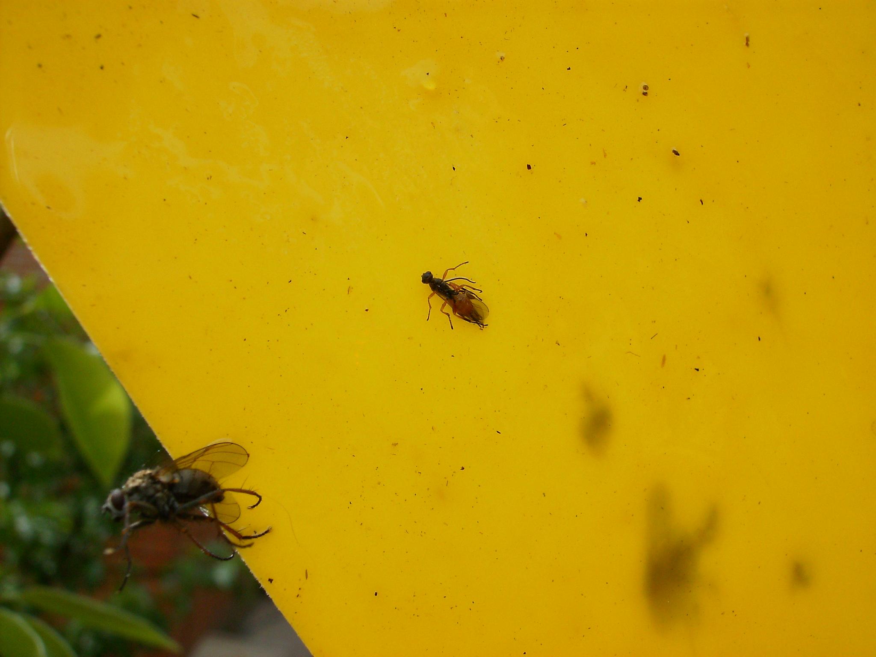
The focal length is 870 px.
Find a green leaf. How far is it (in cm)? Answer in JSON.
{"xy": [92, 406], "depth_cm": 18.0}
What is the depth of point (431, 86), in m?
0.126
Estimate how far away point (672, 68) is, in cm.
13.5
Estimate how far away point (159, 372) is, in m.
0.115
